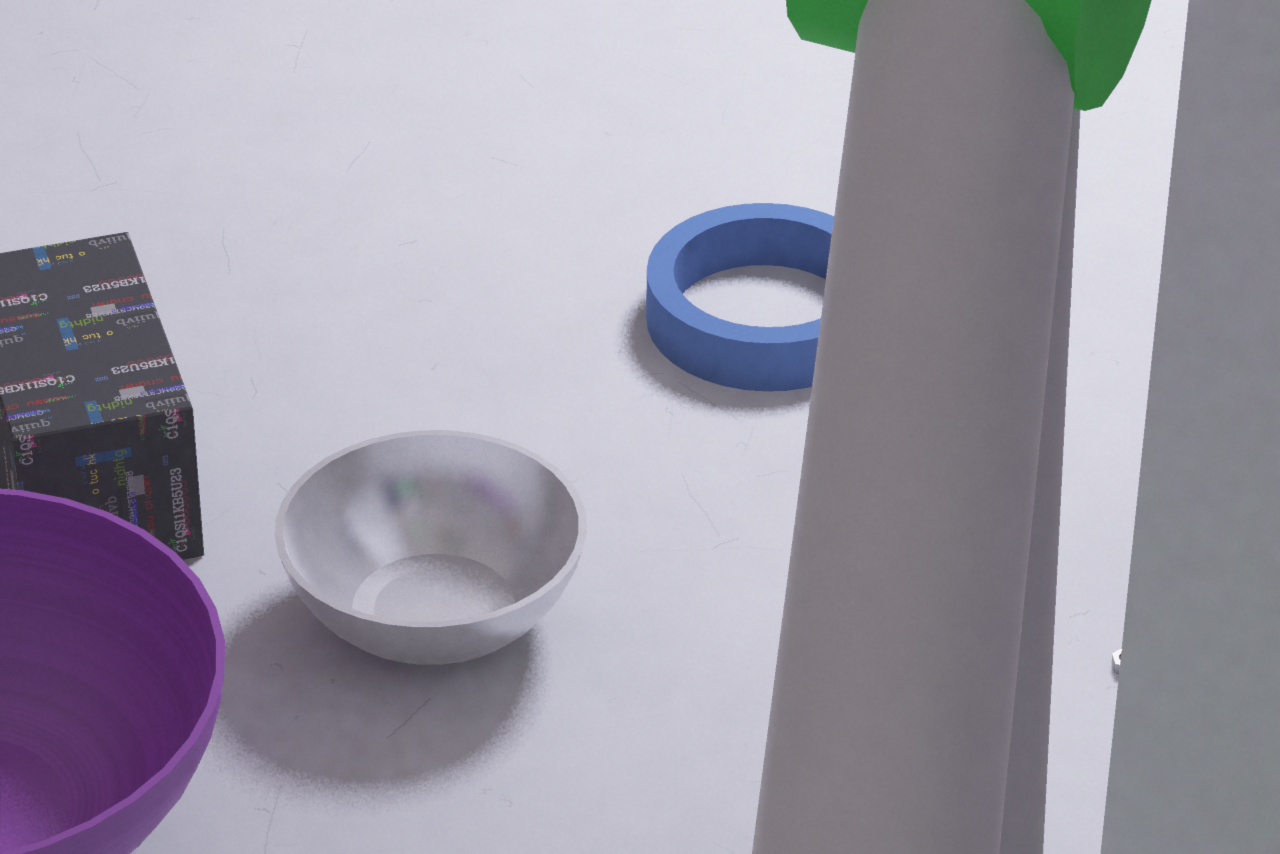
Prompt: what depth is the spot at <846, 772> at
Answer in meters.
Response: Roughly 0.77 metres.

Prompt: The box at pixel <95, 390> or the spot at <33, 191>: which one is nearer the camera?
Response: The box at pixel <95, 390> is closer.

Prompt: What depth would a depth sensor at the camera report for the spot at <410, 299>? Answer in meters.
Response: About 1.68 metres.

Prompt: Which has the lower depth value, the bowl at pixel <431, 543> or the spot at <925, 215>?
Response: The spot at <925, 215> is nearer.

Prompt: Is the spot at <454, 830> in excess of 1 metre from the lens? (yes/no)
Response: Yes.

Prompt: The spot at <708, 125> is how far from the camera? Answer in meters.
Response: I'd estimate 1.78 metres.

